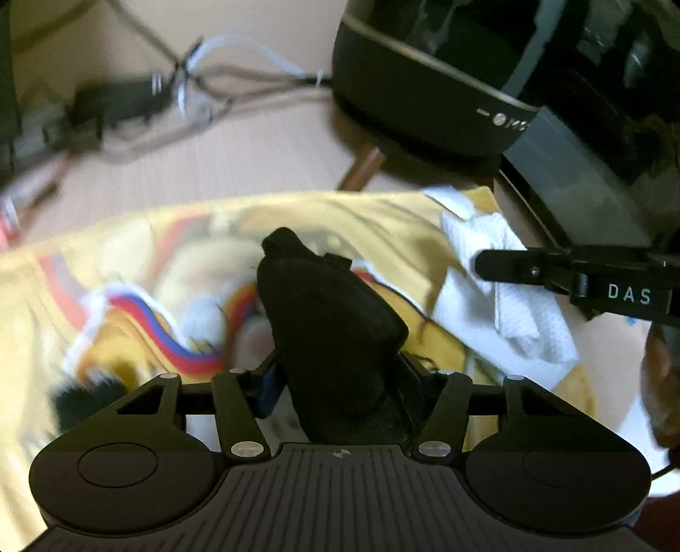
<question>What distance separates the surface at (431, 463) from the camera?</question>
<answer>5.8 cm.</answer>
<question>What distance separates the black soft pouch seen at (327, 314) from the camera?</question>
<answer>13.0 cm.</answer>
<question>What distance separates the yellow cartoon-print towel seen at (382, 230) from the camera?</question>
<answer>26.9 cm.</answer>
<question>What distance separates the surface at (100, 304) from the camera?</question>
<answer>17.0 cm.</answer>
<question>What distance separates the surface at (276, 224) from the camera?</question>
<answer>24.3 cm.</answer>
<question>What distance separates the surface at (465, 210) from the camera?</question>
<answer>31.2 cm.</answer>
